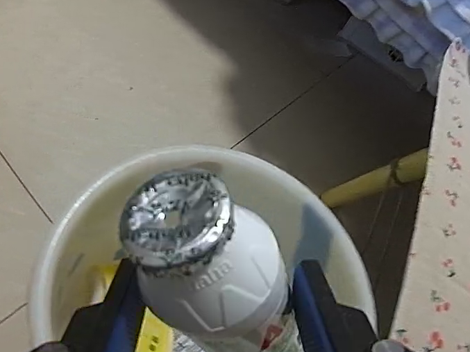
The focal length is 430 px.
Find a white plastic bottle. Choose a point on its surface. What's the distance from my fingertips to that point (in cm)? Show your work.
Where the fingertips would meet: pixel (218, 277), depth ≈ 13.1 cm
White plastic bottle: pixel (207, 256), depth ≈ 8.4 cm
Forward = object depth - fingertip depth = 8.4 - 13.1 = -4.7 cm
Right of the fingertips ≈ -0.2 cm
Down from the fingertips ≈ -1.7 cm
Straight-line distance = √(forward² + right² + down²) = √((-4.7)² + (-0.2)² + (-1.7)²) = 5.0 cm
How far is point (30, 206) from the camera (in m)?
0.498
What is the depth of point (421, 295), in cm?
23.8
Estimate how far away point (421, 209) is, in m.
0.277
